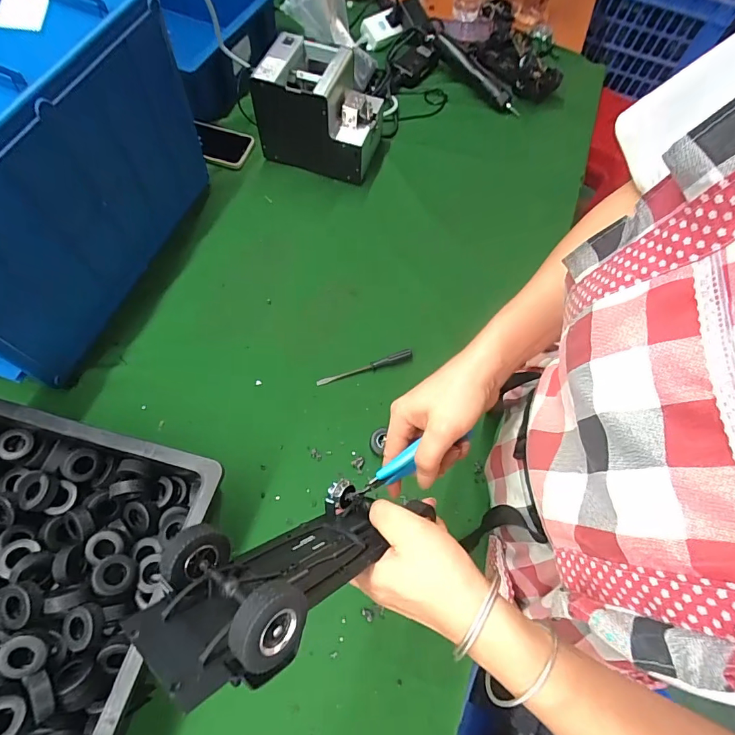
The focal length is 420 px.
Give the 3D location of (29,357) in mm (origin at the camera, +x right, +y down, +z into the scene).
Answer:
(-385, -11, 476)

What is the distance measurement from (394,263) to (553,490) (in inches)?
26.63

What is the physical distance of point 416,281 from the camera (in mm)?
912

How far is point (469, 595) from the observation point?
0.834ft

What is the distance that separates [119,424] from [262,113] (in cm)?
52.5

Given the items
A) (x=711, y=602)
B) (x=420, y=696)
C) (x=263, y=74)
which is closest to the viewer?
(x=711, y=602)

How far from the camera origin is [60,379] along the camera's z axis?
53.4 cm

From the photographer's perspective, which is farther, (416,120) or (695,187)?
(416,120)

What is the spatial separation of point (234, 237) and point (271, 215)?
0.083 meters

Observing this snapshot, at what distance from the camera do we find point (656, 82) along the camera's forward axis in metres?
1.446

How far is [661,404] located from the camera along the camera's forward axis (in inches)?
7.89

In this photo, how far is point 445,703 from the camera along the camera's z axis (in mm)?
439

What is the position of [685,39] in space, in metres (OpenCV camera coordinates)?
(1.011, -1.040, 1.326)

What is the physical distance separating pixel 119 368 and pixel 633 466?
596 millimetres

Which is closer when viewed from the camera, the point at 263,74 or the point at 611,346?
the point at 611,346

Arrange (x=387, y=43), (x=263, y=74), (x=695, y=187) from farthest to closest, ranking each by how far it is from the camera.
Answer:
1. (x=387, y=43)
2. (x=263, y=74)
3. (x=695, y=187)

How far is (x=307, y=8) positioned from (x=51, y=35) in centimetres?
47.0

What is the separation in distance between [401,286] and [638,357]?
28.25 inches

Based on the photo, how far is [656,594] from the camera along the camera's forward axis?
19.1 cm

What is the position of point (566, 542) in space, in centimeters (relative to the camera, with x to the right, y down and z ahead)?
(11.8, 10.4, 24.7)

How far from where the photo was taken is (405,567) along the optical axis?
0.267m

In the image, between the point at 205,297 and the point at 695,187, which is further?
the point at 205,297

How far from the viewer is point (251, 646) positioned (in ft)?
0.631
